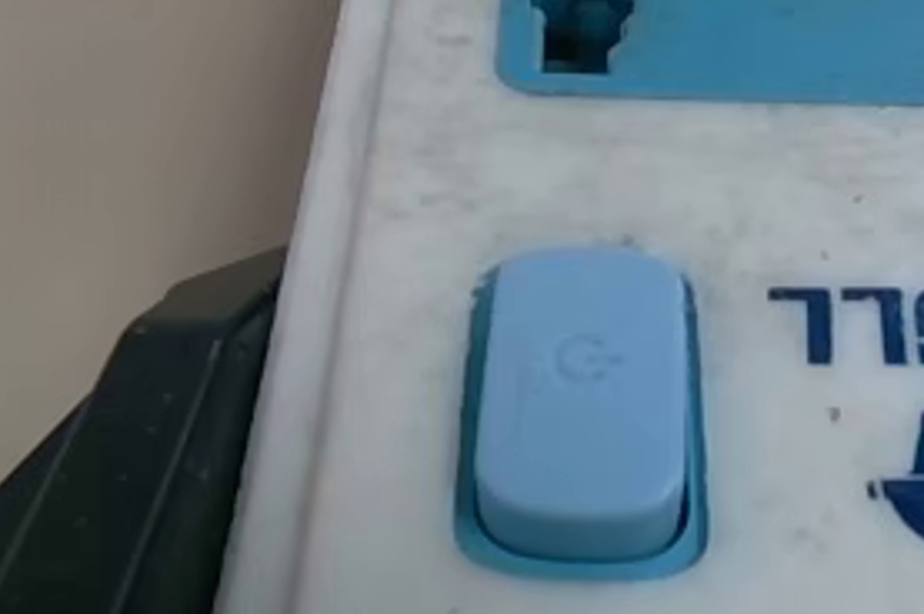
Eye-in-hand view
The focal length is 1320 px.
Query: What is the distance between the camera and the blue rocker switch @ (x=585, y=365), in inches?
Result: Around 2.8 in
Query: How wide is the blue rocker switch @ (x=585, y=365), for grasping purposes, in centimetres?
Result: Around 1.2 cm
